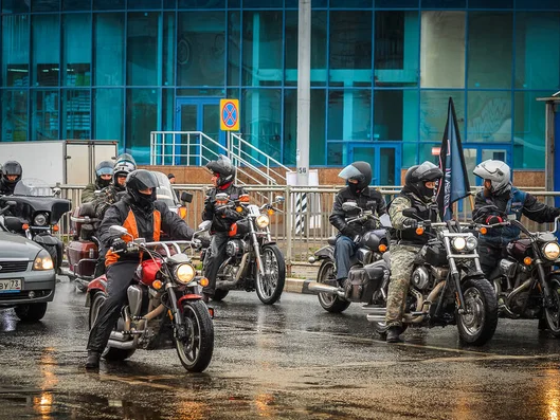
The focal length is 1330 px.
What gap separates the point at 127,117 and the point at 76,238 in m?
29.3

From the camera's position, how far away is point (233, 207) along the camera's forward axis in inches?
676

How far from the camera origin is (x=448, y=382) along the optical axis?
10474mm

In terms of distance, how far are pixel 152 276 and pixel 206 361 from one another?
0.87m

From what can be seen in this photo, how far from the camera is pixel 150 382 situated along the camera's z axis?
10.4 meters

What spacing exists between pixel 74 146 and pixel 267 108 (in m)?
9.03

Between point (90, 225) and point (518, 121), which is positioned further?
point (518, 121)

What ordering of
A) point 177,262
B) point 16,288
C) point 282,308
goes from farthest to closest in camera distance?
1. point 282,308
2. point 16,288
3. point 177,262

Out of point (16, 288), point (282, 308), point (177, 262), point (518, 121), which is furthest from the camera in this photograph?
point (518, 121)

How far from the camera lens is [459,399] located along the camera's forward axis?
9.63m

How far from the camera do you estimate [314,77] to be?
148 ft

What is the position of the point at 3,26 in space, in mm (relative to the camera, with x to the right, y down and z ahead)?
(-9946, -6592, 47957)

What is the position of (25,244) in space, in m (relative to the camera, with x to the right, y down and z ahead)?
(-2.79, 0.38, 14.65)

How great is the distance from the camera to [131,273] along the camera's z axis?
1126 centimetres

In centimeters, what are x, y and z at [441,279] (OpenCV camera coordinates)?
(161, 70, 1325)

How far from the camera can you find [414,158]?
44.6m

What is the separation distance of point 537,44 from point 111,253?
115ft

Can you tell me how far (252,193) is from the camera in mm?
21735

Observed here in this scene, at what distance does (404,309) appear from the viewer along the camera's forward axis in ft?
44.1

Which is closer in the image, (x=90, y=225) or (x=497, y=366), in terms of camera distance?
(x=497, y=366)

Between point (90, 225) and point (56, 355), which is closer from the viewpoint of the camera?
point (56, 355)

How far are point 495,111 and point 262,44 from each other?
8247 mm

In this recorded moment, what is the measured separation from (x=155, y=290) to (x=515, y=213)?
5.09 metres
